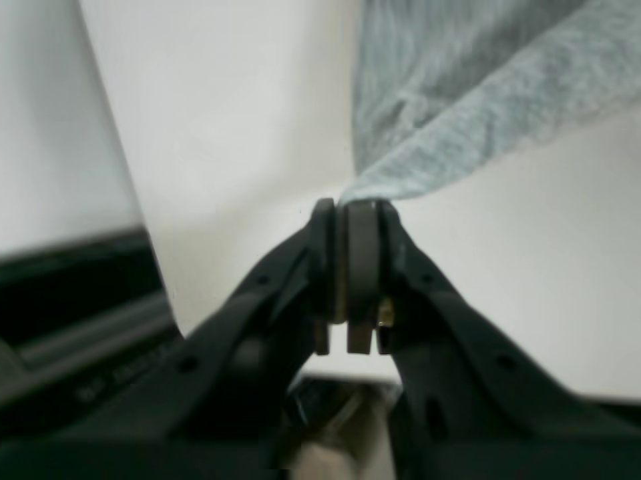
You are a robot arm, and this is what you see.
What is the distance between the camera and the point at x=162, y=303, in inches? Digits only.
42.4
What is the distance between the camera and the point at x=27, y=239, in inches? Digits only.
17.6
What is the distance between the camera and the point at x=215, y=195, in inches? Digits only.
11.2
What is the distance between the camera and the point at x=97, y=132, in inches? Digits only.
19.0
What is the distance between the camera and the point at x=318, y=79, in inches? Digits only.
8.6
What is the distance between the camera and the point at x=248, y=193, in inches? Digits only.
10.6
